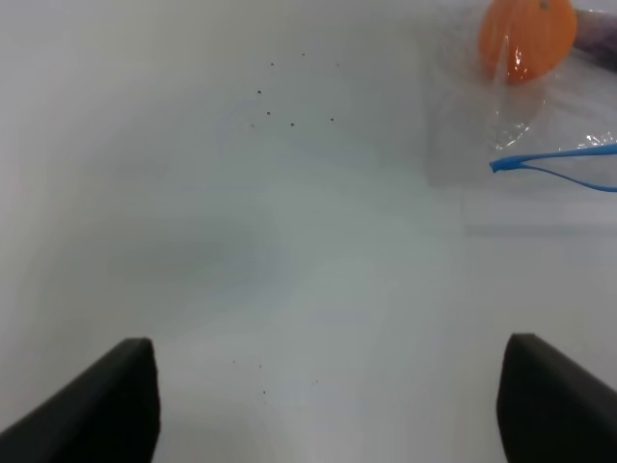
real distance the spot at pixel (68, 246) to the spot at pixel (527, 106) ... 0.38 metres
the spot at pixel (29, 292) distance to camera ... 0.39 metres
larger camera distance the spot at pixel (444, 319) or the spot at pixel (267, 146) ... the spot at pixel (267, 146)
